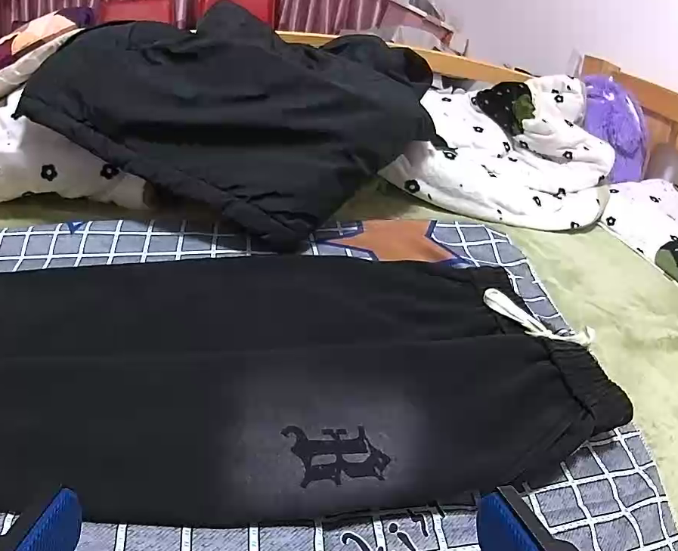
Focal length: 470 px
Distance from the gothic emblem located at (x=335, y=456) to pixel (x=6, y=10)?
Straight line: 256.2 cm.
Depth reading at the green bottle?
I'd need a view that shows the green bottle, and this one doesn't.
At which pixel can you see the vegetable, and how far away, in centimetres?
This photo doesn't show any vegetable.
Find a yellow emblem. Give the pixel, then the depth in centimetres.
I'd need a view that shows the yellow emblem, and this one doesn't.
